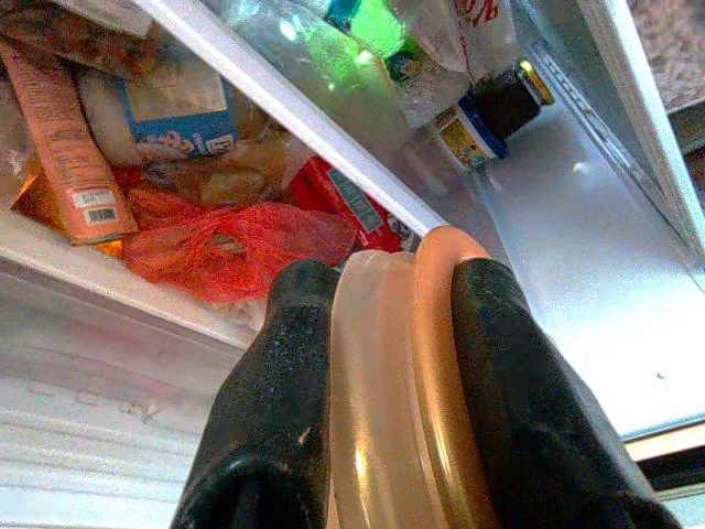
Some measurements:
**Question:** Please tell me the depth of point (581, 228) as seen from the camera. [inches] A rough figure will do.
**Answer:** About 19 in.

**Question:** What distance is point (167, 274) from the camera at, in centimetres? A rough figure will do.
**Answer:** About 37 cm.

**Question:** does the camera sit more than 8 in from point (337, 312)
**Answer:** No.

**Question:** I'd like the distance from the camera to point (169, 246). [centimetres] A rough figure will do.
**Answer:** About 36 cm.

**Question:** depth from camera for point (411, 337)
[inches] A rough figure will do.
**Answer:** About 3 in.

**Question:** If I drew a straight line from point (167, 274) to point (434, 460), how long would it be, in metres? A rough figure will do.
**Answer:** About 0.35 m.

